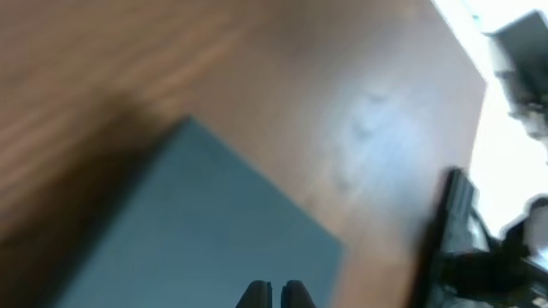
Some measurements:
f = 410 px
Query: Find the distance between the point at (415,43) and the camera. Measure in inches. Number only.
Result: 29.7
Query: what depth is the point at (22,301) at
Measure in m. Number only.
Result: 0.273
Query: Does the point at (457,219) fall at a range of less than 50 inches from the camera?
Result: Yes
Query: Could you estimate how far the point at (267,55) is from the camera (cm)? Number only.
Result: 49.5
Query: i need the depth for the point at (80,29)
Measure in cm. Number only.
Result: 35.5
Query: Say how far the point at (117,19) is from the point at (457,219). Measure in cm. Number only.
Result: 54.1
